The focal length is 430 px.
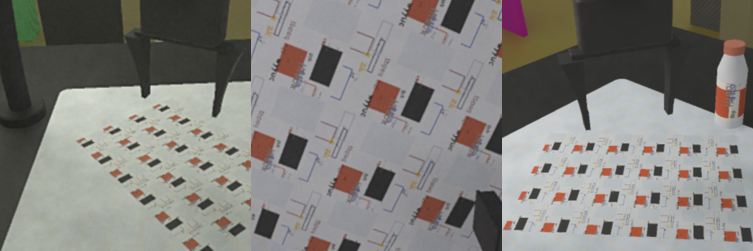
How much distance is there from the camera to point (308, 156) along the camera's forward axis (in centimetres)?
24.9

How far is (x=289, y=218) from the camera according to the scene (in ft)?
0.862

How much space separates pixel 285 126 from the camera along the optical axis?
0.796ft

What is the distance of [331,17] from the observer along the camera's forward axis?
0.223 meters

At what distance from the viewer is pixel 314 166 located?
0.823 ft
